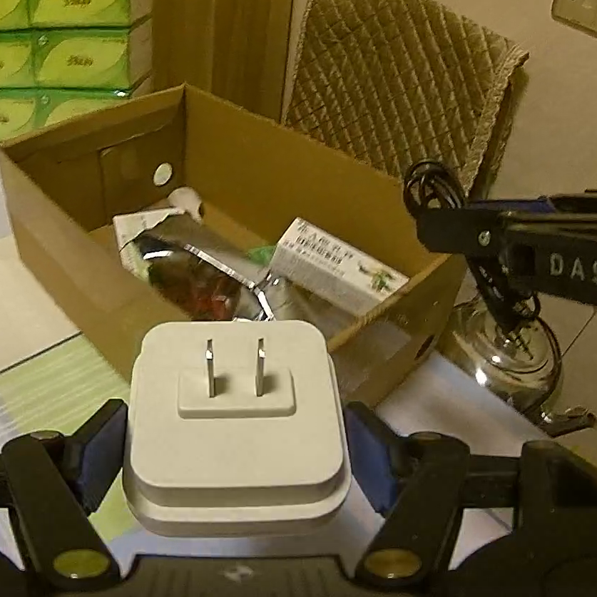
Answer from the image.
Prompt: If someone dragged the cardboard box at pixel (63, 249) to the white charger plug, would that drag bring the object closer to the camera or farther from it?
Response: Closer.

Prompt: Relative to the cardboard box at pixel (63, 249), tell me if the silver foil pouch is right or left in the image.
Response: Right.

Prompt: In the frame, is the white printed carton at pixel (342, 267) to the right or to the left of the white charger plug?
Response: Right.

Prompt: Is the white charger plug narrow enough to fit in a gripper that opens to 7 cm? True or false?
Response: True.

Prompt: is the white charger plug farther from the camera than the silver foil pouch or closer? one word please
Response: Closer.

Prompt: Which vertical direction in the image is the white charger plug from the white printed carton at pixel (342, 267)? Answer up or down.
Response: Down.

